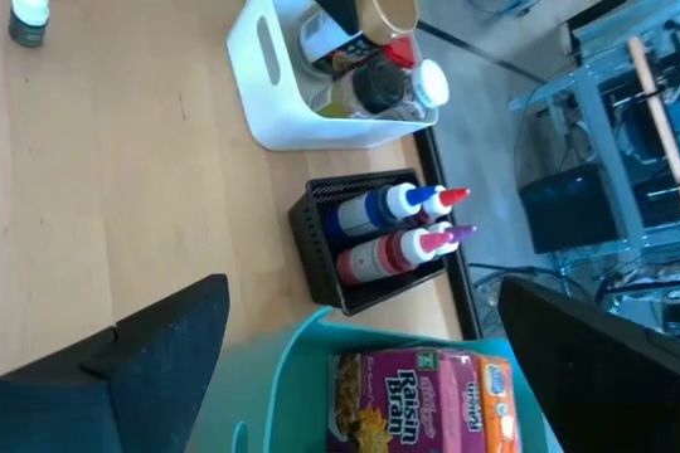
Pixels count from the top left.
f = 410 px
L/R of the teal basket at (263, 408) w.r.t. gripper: Left
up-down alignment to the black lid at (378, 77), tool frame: Up: 5.1 centimetres
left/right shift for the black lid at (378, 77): Right: 2.8 centimetres
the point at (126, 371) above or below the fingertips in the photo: Below
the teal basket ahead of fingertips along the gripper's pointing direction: 5.3 centimetres
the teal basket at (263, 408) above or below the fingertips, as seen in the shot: Below
